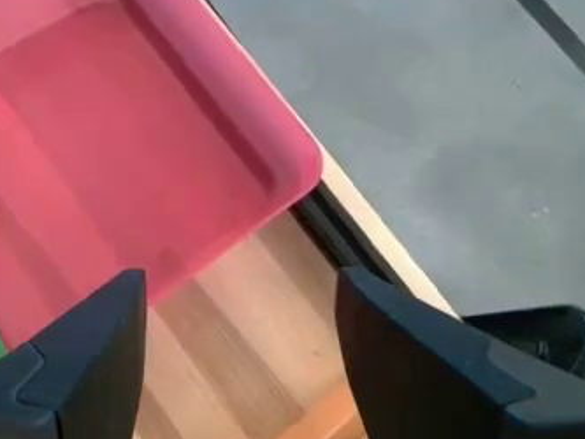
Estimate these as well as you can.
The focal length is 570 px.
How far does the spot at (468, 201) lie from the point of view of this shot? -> 143.8 cm
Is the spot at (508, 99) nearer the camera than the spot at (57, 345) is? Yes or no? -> no
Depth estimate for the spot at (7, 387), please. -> 5.8 cm
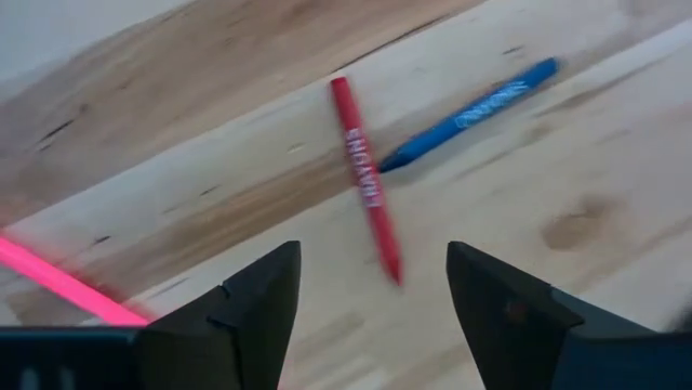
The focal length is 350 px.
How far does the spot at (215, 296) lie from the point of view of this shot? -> 6.9 cm
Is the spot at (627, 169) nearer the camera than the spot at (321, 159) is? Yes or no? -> no
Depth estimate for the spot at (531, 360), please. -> 6.7 cm
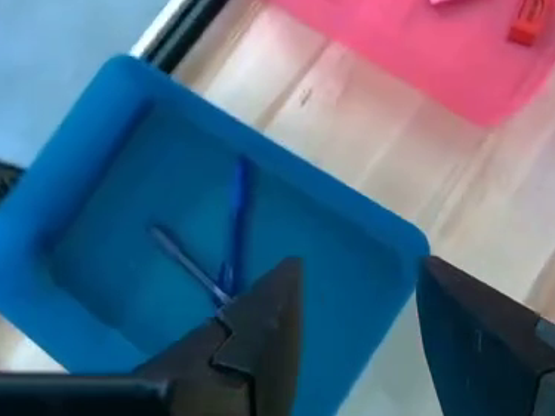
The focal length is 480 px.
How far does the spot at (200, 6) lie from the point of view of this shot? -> 39.4 cm
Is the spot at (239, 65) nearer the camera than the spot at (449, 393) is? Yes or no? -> no
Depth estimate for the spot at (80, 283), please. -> 38.5 cm
